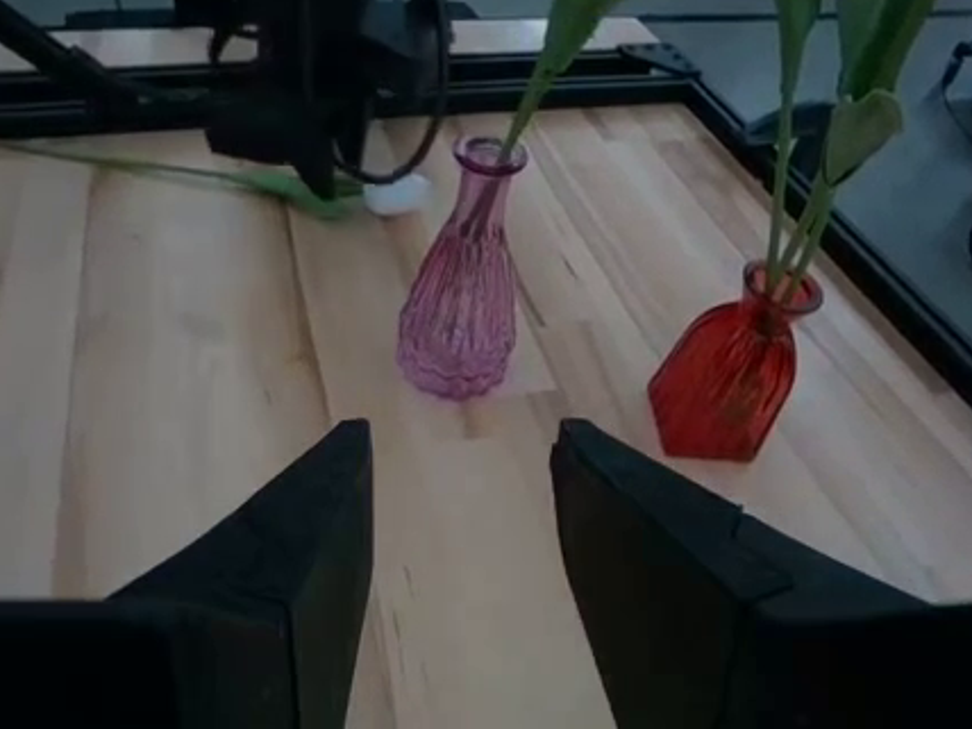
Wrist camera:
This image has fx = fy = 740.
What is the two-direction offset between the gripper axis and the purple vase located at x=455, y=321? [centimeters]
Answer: right: 2; down: 8
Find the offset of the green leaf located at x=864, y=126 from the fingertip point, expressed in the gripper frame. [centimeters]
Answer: right: 13; up: 3; forward: 13
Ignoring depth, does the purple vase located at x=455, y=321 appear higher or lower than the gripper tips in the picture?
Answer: higher
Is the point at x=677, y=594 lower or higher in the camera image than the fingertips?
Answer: lower
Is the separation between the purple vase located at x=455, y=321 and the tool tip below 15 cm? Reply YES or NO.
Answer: NO
